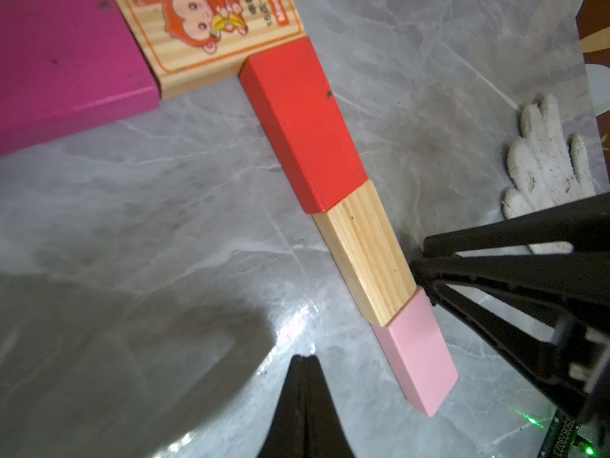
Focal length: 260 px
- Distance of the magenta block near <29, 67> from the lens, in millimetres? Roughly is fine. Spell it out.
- sixty-four millimetres
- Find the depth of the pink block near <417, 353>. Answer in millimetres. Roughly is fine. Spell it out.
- one hundred thirty-three millimetres
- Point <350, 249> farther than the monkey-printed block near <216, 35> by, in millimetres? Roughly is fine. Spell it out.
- twenty-eight millimetres
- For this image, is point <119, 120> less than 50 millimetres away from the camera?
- no
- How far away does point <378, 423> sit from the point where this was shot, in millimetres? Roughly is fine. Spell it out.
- one hundred forty millimetres
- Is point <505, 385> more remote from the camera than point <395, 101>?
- yes
